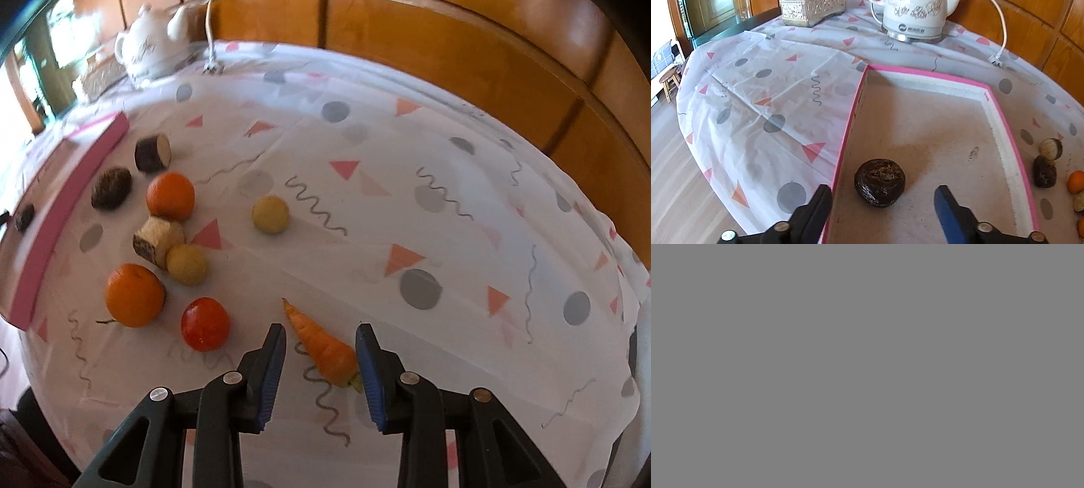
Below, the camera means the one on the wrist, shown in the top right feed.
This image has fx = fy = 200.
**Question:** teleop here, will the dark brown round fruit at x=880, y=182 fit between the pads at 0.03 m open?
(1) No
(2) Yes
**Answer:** 1

